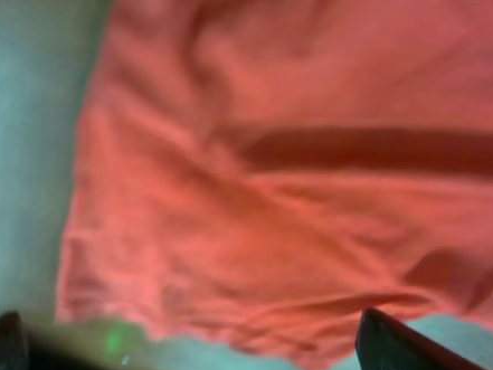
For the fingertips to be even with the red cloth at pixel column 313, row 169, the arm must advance 88 millimetres.
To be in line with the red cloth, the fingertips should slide 56 millimetres right.
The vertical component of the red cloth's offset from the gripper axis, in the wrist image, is 12 millimetres up.
